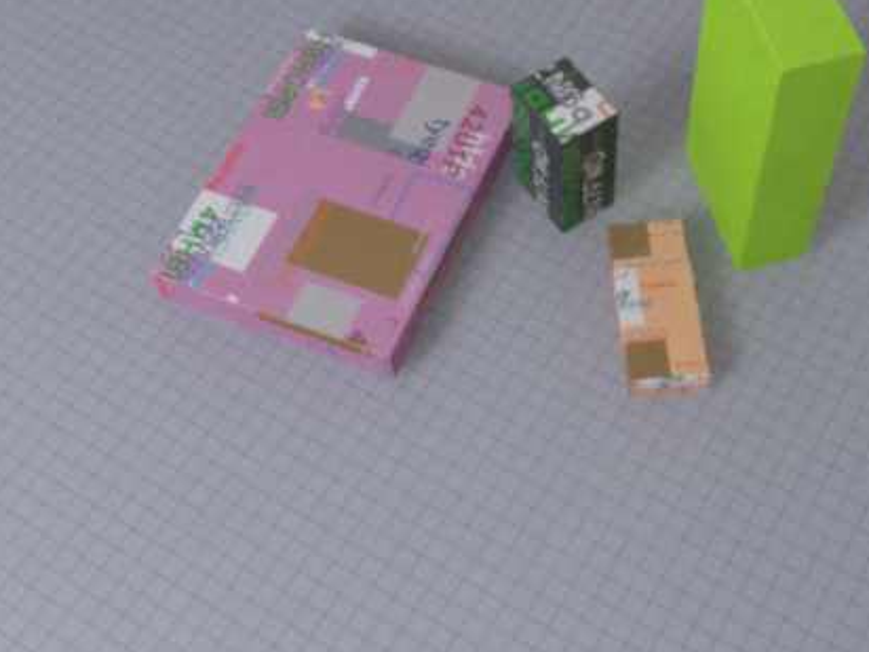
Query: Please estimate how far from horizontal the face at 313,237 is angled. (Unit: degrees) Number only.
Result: 0
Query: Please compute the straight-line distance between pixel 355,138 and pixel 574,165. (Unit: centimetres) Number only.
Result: 12
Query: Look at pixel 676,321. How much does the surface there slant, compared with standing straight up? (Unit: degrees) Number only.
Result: 90
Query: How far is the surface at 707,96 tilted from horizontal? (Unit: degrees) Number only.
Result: 90
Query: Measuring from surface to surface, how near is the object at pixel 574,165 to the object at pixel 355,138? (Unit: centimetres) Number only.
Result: 1
